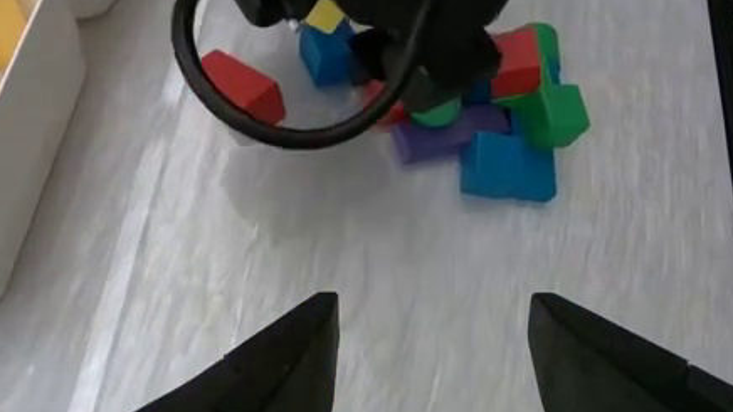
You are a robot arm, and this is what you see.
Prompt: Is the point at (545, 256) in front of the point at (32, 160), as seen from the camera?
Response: No

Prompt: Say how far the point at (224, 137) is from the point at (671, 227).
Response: 31 centimeters

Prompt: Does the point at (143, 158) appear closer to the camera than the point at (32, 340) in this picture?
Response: No

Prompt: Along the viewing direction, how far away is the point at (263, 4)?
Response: 23 centimeters

